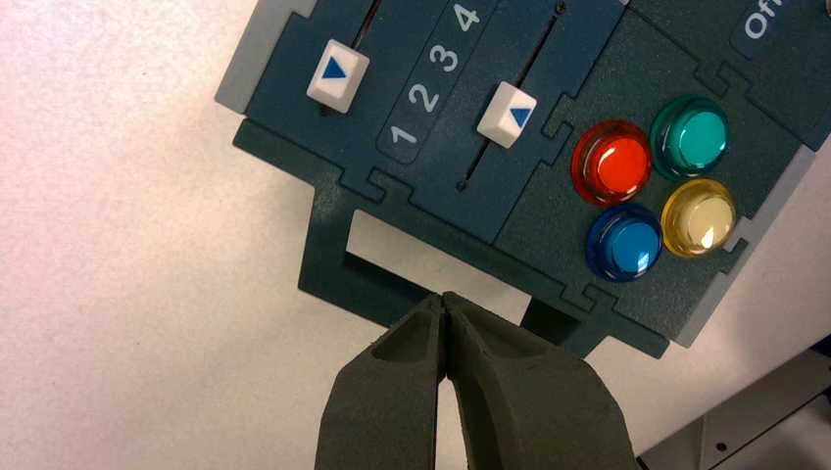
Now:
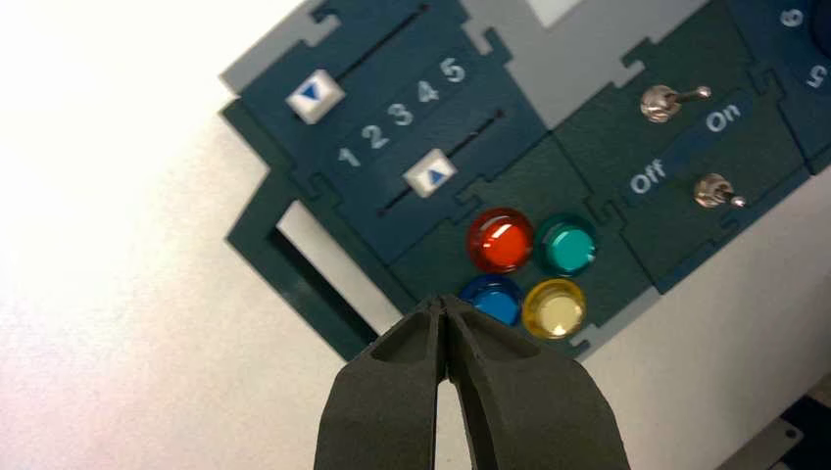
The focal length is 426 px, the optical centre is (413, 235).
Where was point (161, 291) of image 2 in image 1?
out of view
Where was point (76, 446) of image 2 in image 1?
[64, 85]
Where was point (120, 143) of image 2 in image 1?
out of view
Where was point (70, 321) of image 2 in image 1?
out of view
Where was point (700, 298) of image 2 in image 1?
out of view
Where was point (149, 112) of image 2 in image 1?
out of view
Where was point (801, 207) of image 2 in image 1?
out of view
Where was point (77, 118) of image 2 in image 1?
out of view
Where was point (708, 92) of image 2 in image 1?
out of view
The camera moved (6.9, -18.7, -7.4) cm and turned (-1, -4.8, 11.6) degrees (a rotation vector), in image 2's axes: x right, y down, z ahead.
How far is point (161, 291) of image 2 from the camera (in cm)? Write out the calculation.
In image 1: out of view, so can't triangulate
Depth by eye ≈ 27.0 cm
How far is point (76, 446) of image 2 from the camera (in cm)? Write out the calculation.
In image 1: (64, 85)
Lens distortion: small
Corrected for the turn = (64, 85) rotated by (1, 4.8, -11.6) degrees = (97, 152)
Shift in y = 152 - 446 = -294 px
Pixels from centre = 152 - 235 = -83 px
Depth = (focal length * move down - pixels from centre * move ahead) / shift = (426 * (-18.7) - (-83) * (-7.4)) / (-294) = (-7966.2 - 614.2) / (-294) = -8580.4 / (-294) = 29.2 cm
